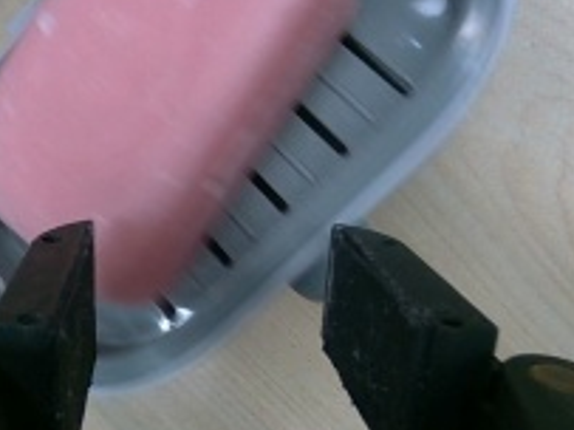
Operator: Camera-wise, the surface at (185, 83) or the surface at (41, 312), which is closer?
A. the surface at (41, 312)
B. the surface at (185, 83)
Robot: A. the surface at (41, 312)
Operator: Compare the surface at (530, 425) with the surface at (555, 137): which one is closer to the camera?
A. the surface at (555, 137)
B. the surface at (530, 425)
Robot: B. the surface at (530, 425)
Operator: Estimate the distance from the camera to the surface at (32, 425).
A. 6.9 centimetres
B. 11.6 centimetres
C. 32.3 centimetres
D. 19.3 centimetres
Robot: A. 6.9 centimetres
